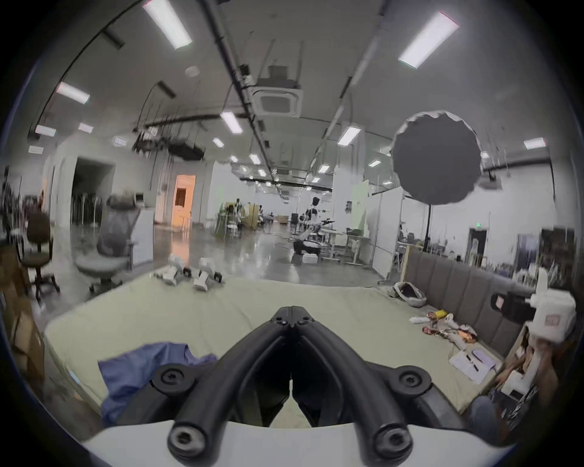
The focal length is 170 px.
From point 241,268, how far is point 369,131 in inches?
267.93

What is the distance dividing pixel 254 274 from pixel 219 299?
6.375 ft

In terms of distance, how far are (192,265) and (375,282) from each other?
322.6 cm

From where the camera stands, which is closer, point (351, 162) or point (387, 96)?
point (387, 96)

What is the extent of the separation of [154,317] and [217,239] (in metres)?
4.975

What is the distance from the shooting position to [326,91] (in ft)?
13.790

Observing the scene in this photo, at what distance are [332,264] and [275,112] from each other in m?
3.708

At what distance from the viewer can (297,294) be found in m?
1.055

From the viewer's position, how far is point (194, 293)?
2.682ft

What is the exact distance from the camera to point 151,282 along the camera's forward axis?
794 mm

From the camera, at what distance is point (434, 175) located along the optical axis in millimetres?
1040

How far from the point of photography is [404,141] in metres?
1.022

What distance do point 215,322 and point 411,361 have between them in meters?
0.825

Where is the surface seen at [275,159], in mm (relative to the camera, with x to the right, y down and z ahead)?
(-822, -3783, 8186)

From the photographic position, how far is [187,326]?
0.545m

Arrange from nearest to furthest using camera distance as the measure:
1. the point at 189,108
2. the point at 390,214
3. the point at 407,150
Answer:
1. the point at 407,150
2. the point at 390,214
3. the point at 189,108

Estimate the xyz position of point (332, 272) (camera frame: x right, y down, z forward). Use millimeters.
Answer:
(794, 750, 3298)

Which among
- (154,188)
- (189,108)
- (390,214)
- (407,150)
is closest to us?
(407,150)

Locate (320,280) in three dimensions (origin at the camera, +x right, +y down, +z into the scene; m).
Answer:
(0.478, 0.764, 2.787)

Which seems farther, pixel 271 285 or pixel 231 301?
pixel 271 285

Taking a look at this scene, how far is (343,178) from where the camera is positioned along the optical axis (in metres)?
6.196

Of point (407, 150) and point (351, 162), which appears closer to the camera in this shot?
point (407, 150)

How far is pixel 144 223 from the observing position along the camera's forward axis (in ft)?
6.229
